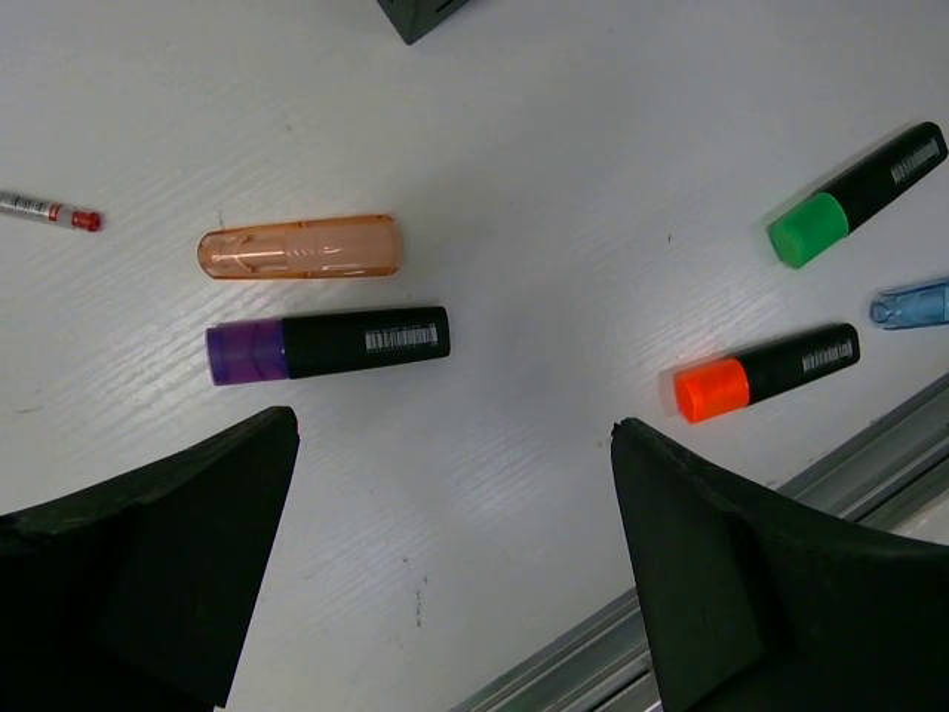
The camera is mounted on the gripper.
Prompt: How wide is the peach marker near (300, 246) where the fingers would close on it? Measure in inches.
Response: 1.0 inches

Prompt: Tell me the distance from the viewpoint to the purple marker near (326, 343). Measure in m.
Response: That's 0.253 metres.

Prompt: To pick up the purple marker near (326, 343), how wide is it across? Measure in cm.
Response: Looks like 2.7 centimetres.

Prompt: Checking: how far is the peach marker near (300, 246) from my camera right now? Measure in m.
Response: Depth: 0.248 metres.

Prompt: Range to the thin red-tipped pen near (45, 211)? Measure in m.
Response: About 0.234 metres from the camera.

